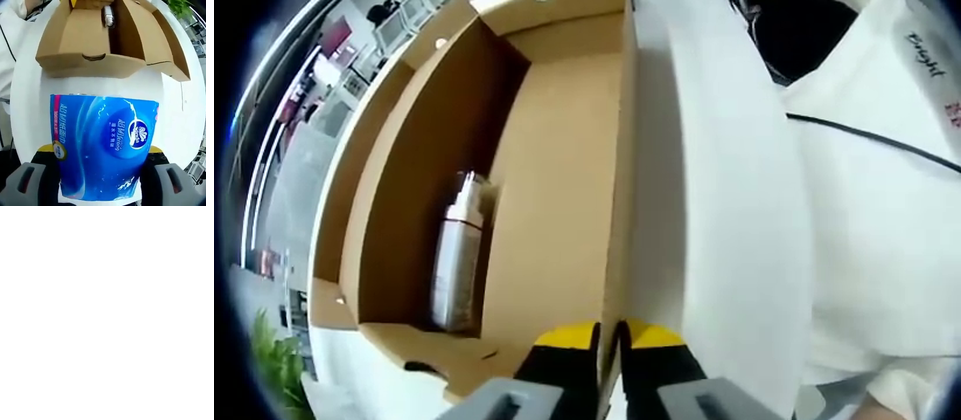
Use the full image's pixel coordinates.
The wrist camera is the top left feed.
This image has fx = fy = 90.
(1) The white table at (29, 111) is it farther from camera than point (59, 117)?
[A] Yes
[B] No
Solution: A
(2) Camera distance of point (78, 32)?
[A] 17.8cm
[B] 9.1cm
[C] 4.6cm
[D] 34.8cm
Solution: A
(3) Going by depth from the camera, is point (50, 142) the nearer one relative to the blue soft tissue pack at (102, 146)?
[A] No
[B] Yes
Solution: A
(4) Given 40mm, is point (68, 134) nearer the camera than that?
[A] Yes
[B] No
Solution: B
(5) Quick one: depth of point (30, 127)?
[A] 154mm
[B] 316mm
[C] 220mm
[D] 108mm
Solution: A
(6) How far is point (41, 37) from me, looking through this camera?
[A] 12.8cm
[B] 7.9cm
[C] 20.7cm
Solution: B
